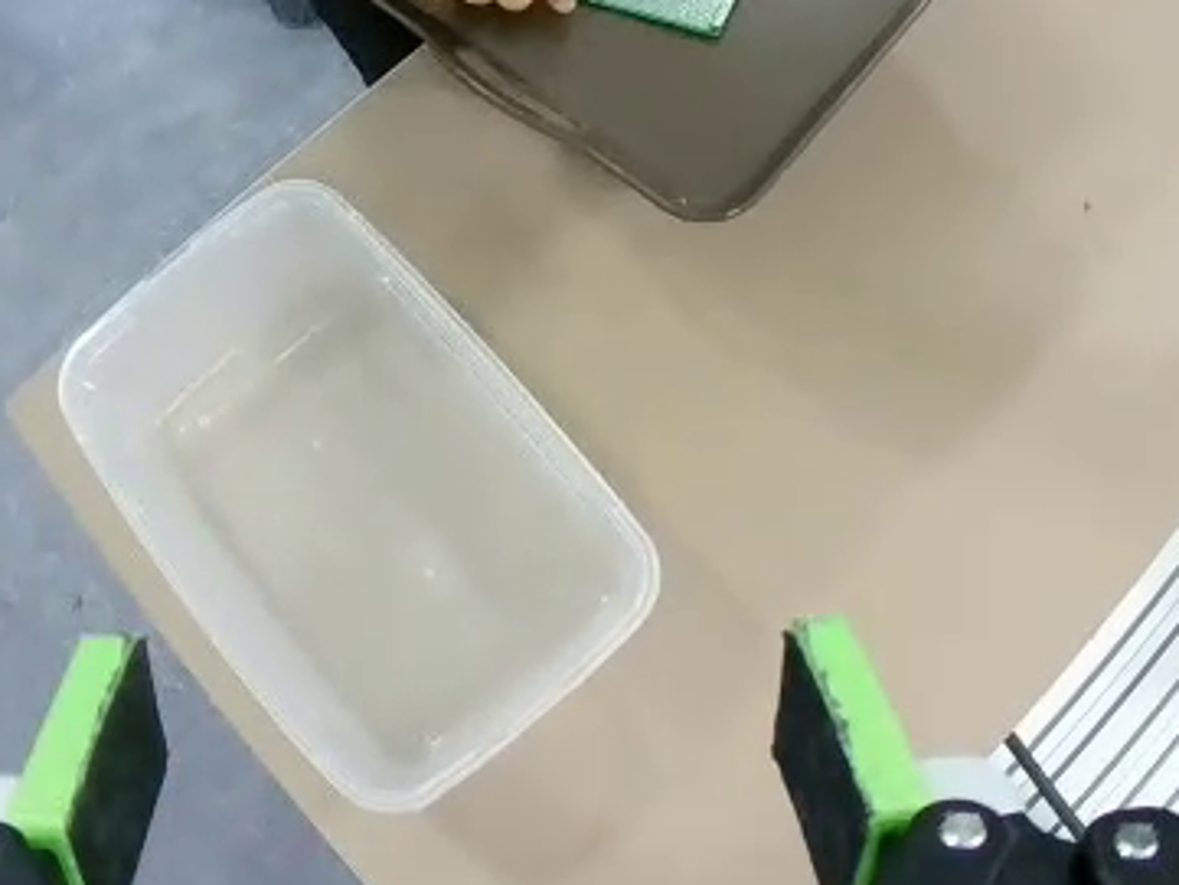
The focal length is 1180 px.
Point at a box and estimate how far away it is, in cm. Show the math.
Position in the image: (93, 390)
Edge pixels: (196, 622), (502, 362)
Size in the image = sqrt((502 - 196)**2 + (622 - 362)**2) = 402 px
Real size ~ 21.5 cm
Depth = focal length * real size / size in the image = 1180 * 21.5 / 402 = 63.1 cm
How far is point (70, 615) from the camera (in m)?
1.586
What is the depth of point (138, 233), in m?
1.797
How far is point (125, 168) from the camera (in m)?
1.840
